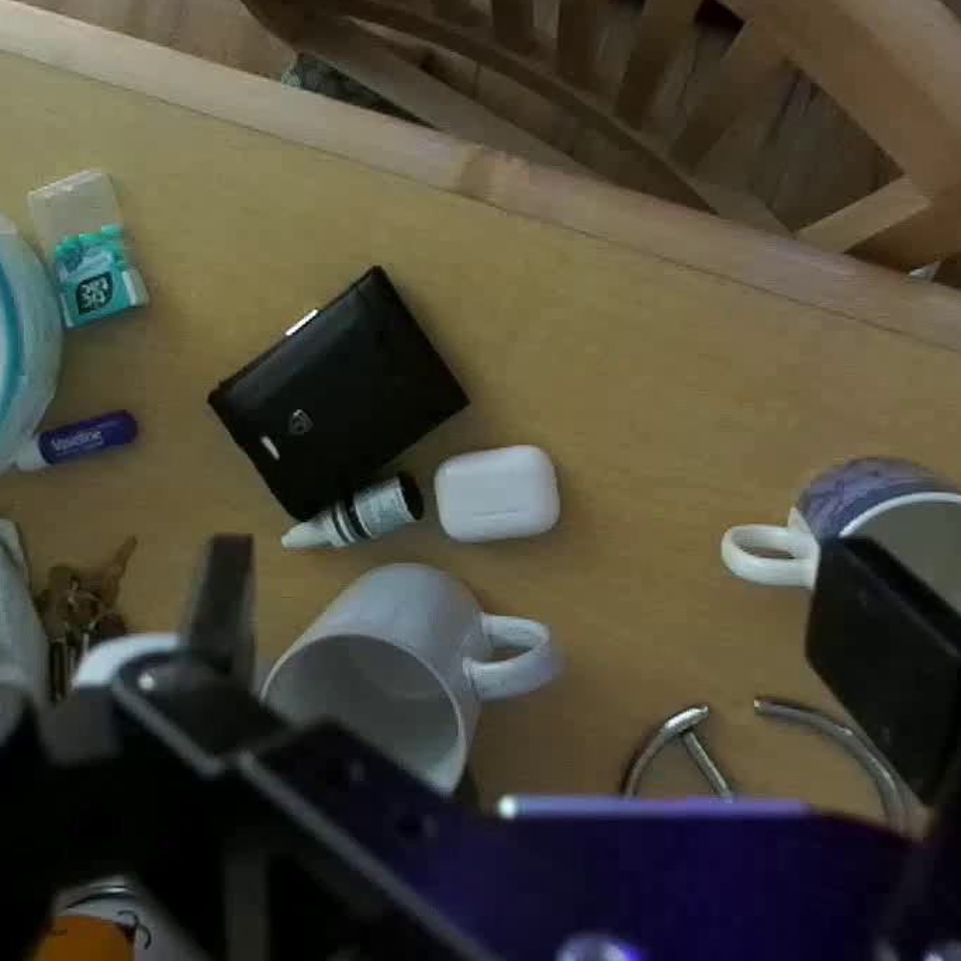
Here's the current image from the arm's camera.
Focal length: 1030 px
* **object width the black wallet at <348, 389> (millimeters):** 107
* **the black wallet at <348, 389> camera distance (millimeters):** 506
